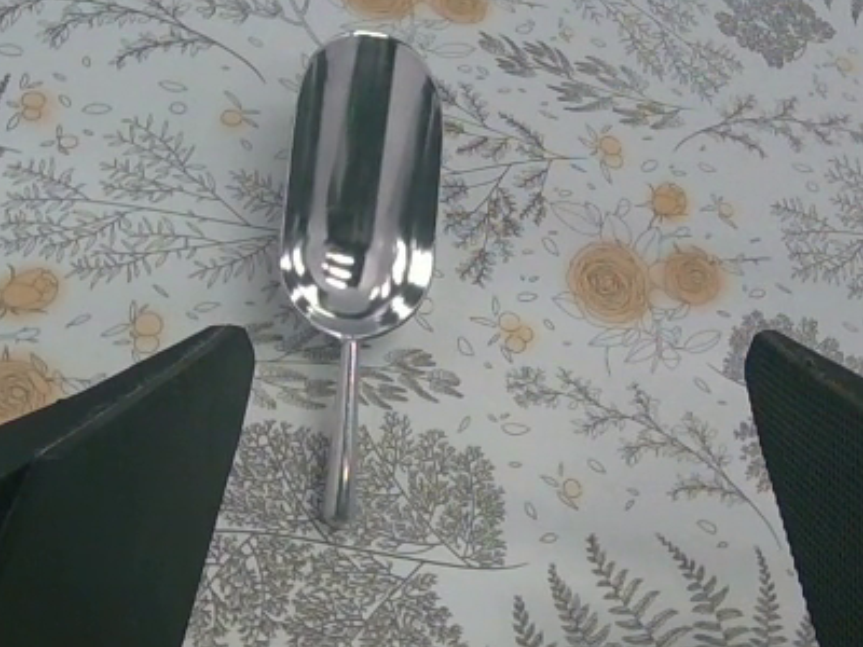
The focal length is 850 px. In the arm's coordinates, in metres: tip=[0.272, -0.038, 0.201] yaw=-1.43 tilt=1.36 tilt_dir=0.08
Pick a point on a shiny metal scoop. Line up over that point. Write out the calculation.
Shiny metal scoop: pixel (367, 136)
Spot straight below the gripper: (359, 516)
Offset right in the picture ≈ -0.015 m
Offset up in the picture ≈ 0.123 m
Picture right, in the arm's axes = (cos(yaw), sin(yaw)) = (cos(-1.43), sin(-1.43)) = (0.140, -0.990)
Picture up, in the arm's axes = (-sin(yaw), cos(yaw)) = (0.990, 0.140)
Move = offset right · picture right + offset up · picture up = -0.015 · (0.140, -0.990) + 0.123 · (0.990, 0.140) = (0.120, 0.032) m
New position = tip + move = (0.272, -0.038) + (0.120, 0.032) = (0.392, -0.006) m
Distance to move = √(0.120² + 0.032²) = 0.124 m
Lined up before the move (within 0.02 m)? 0.124 ≥ 0.02, so no
